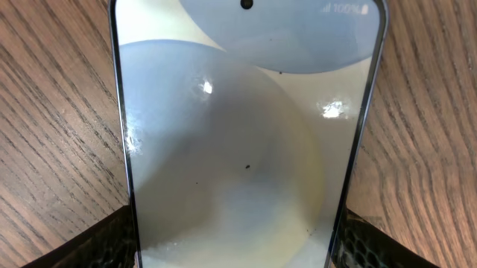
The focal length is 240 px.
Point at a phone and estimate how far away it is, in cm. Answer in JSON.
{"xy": [246, 73], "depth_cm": 7.4}
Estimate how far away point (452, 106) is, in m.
0.083
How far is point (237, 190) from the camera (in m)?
0.085
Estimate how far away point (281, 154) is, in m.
0.081
